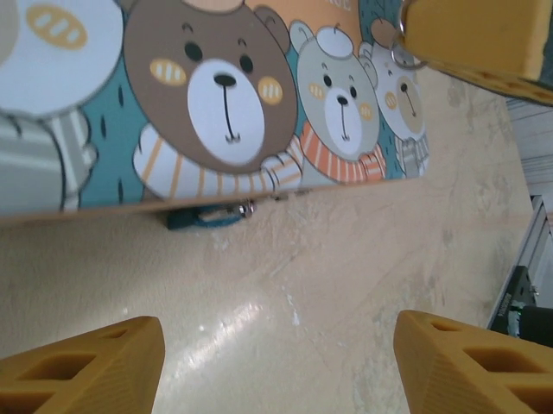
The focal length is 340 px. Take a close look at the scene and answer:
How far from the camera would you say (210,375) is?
15.1 cm

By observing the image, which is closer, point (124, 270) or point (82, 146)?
point (82, 146)

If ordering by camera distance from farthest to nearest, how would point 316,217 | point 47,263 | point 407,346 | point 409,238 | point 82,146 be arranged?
point 409,238
point 316,217
point 47,263
point 407,346
point 82,146

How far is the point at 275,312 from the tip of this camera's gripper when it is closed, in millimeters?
89

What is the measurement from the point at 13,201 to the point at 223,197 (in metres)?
0.040

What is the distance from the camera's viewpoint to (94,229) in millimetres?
127

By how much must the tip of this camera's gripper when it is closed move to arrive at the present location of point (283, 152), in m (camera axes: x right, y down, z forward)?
(0.002, -0.049, 0.001)

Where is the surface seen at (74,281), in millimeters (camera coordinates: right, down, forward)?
(-72, 28, 121)

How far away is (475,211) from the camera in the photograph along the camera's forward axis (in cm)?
38.3

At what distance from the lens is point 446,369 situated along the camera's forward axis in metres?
0.067

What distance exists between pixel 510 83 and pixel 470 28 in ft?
0.074

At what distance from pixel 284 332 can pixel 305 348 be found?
0.064 feet

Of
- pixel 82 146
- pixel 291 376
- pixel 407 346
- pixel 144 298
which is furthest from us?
pixel 291 376

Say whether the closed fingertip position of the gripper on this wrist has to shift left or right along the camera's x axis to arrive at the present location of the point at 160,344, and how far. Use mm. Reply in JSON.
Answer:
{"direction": "left", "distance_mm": 32}

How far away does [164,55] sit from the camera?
7.4cm

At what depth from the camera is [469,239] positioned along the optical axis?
1.189 feet

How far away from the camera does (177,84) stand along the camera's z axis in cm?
7.6

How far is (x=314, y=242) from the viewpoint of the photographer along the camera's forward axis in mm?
204

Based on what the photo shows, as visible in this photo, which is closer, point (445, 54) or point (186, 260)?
point (445, 54)

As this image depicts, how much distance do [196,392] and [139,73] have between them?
13.4 cm

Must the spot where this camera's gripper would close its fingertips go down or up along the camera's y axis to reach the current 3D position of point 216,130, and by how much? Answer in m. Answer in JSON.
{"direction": "up", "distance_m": 0.052}

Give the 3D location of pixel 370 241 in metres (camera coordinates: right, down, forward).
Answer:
(0.070, 0.027, 0.242)

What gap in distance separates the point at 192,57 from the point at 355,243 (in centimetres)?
18.0

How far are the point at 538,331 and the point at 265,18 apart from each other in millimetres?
439

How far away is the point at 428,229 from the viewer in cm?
30.2

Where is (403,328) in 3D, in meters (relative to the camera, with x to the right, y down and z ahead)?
(0.034, 0.033, 0.088)

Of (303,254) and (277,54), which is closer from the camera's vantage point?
(277,54)
